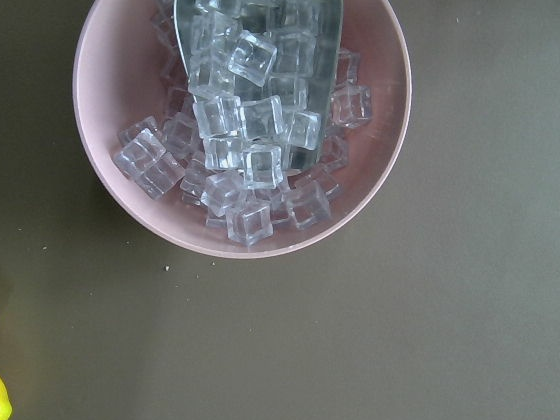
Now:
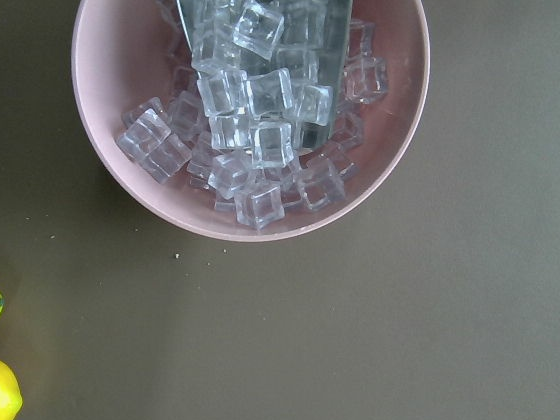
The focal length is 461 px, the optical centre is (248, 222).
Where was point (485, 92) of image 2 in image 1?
[462, 118]
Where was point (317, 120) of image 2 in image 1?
[306, 144]
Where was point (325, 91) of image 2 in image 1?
[314, 117]
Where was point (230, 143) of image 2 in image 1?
[223, 164]
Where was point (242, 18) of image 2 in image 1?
[237, 48]
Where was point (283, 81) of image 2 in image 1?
[275, 108]
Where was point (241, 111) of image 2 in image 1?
[233, 134]
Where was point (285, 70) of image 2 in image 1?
[277, 98]
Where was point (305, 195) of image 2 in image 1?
[293, 214]
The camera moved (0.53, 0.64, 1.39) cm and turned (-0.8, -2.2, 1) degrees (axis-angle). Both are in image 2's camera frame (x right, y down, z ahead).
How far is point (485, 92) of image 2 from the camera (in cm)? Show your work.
Match in image 1: (462, 118)
Lens distortion: small
Without the rotation = (462, 118) rotated by (0.8, 2.2, -1) degrees = (483, 105)
Parallax in y = 105 − 92 = 13 px
Pixels from centre = 105 − 222 = -117 px
Depth = (focal length × move down − pixels from centre × move ahead) / parallax = (461 × 0.64 − (-117) × 1.39) / 13 = (295.04 − (-162.63)) / 13 = 457.67 / 13 = 35.2 cm
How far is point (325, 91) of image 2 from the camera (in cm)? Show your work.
Match in image 1: (314, 117)
Lens distortion: small
Without the rotation = (314, 117) rotated by (0.8, 2.2, -1) degrees = (330, 108)
Parallax in y = 108 − 91 = 17 px
Pixels from centre = 108 − 222 = -114 px
Depth = (focal length × move down − pixels from centre × move ahead) / parallax = (461 × 0.64 − (-114) × 1.39) / 17 = (295.04 − (-158.46)) / 17 = 453.5 / 17 = 26.7 cm
